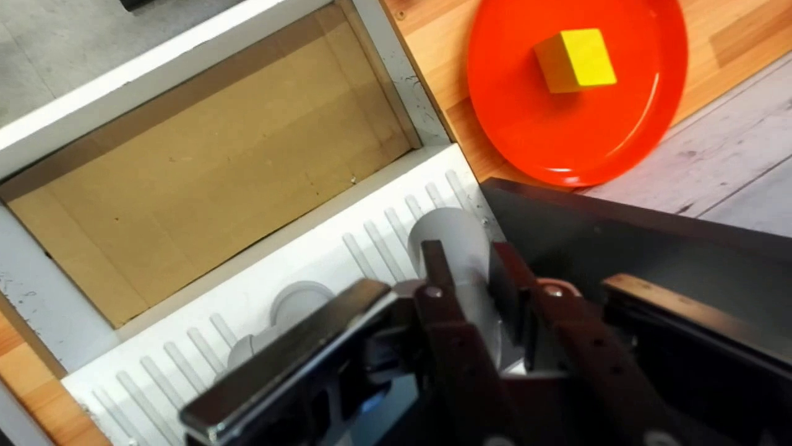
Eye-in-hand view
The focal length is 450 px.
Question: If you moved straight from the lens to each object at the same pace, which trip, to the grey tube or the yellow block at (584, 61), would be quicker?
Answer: The grey tube

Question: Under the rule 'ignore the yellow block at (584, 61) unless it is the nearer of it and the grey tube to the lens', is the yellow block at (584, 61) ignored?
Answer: Yes

